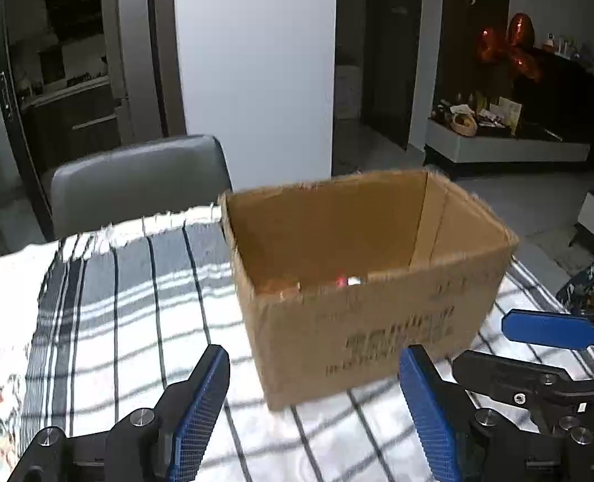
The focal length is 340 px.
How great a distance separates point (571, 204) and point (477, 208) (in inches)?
108.87

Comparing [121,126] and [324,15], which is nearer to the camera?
[324,15]

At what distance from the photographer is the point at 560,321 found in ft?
0.44

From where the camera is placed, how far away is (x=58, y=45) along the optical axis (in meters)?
2.41

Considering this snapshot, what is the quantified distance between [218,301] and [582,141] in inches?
146.79

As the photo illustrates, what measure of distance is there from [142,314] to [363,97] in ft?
11.43

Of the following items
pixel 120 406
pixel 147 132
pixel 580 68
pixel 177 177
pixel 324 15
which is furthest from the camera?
pixel 580 68

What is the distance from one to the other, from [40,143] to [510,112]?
414.7 centimetres

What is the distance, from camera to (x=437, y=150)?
2.31m

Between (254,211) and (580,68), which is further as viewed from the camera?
(580,68)

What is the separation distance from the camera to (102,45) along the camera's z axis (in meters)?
2.56

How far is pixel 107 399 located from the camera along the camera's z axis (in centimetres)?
29.6

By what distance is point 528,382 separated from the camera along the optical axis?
0.10m

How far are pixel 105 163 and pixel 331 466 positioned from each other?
624 millimetres

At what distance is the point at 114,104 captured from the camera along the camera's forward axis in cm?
130.2

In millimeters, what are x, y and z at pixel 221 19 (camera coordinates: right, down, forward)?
(-277, -795, 1026)

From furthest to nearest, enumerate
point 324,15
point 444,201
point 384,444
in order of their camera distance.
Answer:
point 324,15 > point 444,201 > point 384,444

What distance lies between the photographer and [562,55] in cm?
203.5

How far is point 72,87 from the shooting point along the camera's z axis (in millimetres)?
2441

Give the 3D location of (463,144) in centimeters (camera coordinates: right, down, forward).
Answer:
(111.0, -66.7, 206.1)

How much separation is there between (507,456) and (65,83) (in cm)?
387.5

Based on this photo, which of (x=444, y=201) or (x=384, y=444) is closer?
(x=384, y=444)

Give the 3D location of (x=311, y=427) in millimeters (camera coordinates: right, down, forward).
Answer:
(12, 170, 281)
